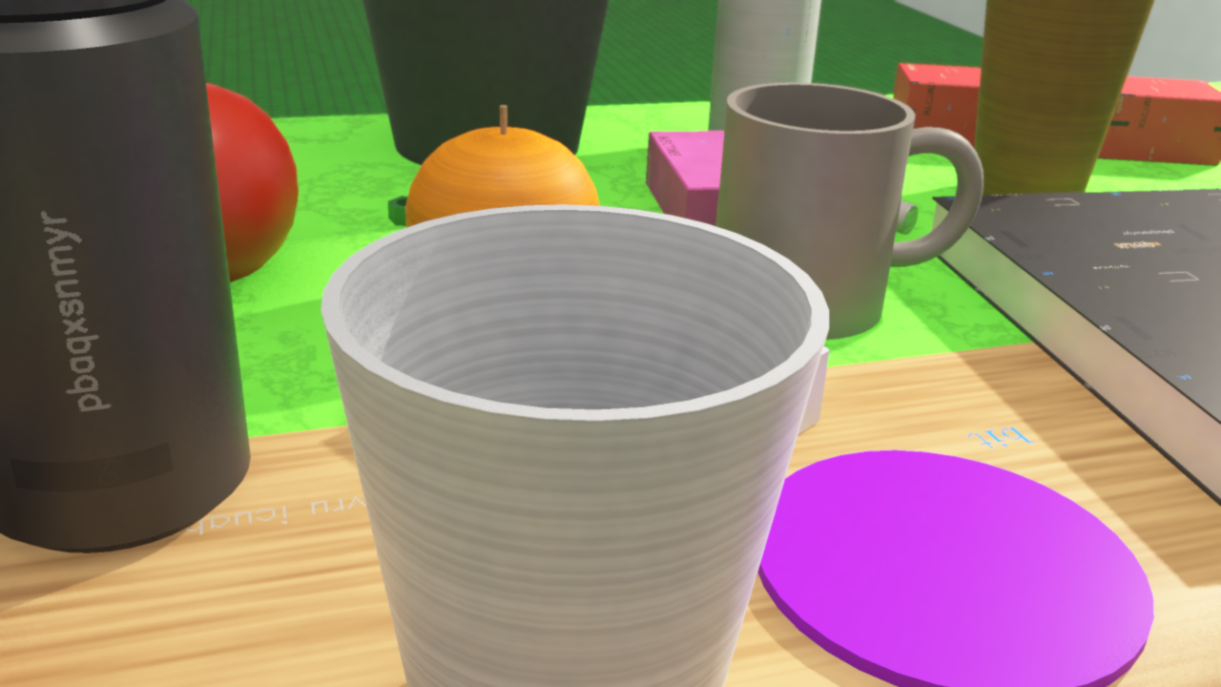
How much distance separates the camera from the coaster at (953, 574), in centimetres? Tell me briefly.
The coaster at (953, 574) sits about 29.8 cm away.
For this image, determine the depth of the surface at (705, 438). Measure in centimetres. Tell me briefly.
It's about 17.3 cm away.
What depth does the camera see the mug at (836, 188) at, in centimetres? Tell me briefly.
That's 40.0 cm.
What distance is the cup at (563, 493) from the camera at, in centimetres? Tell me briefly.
The cup at (563, 493) sits about 17.3 cm away.
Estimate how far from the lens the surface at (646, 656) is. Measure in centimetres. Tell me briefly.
Somewhere near 19.8 cm.
